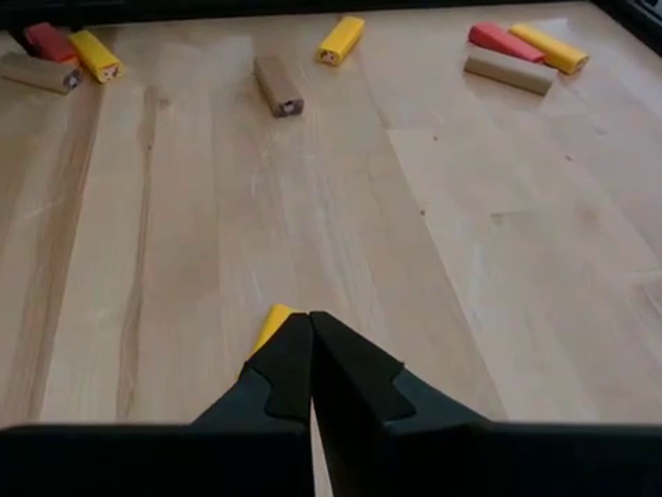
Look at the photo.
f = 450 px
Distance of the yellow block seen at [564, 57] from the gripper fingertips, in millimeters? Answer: 439 mm
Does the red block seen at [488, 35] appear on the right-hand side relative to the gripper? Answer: yep
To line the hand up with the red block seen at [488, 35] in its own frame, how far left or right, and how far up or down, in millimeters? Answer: right 201 mm and up 101 mm
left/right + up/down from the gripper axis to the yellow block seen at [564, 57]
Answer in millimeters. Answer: right 260 mm and up 80 mm
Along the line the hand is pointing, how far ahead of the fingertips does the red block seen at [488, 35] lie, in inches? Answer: 14.9 in
